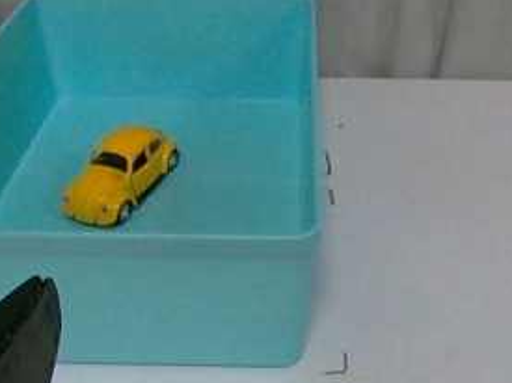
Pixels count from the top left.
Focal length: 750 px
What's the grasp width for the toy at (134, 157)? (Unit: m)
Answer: 0.048 meters
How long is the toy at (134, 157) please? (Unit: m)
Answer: 0.085 meters
